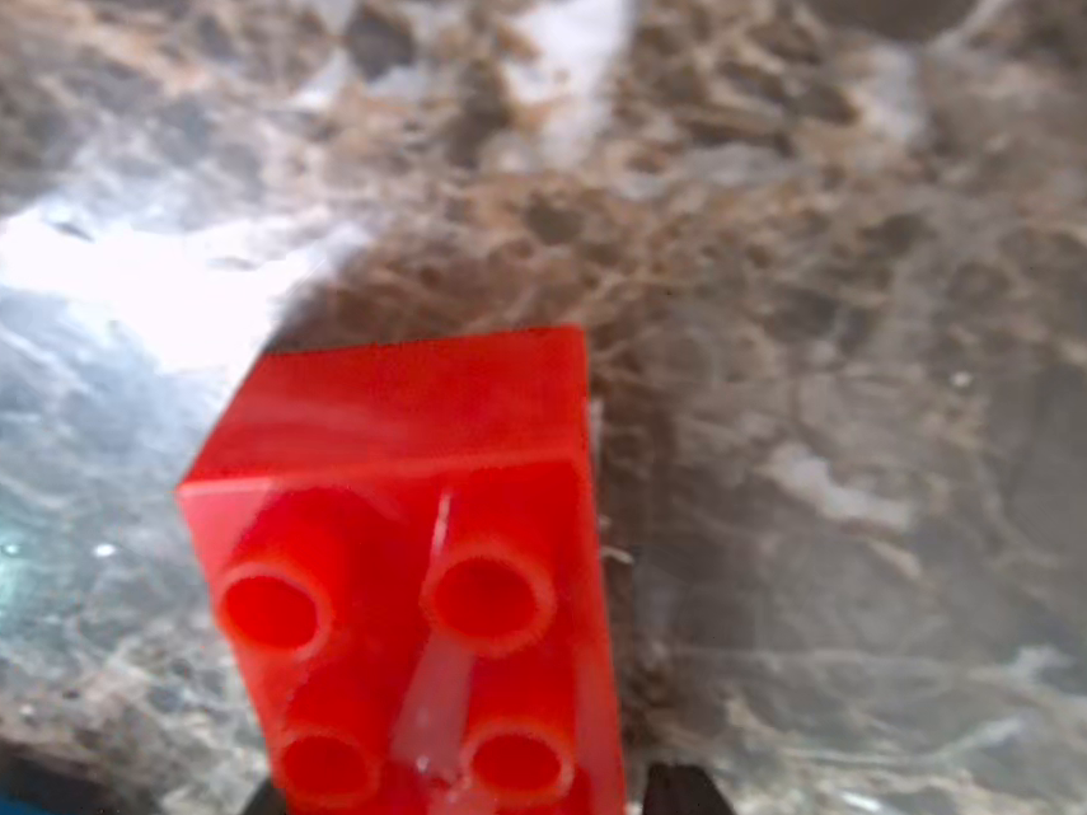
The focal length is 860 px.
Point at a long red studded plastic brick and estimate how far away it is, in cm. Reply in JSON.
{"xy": [383, 497], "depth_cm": 6.7}
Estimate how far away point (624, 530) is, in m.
0.088
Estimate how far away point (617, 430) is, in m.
0.083
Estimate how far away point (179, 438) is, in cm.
8.8
